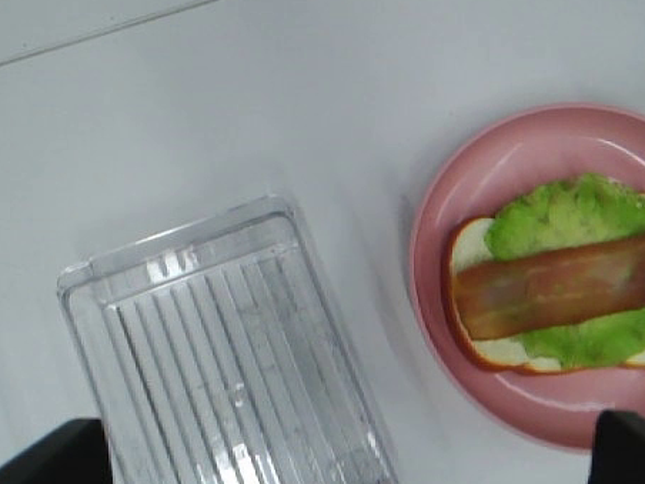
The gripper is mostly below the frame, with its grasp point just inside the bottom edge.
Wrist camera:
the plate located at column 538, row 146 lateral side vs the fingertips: right
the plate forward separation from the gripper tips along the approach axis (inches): 13
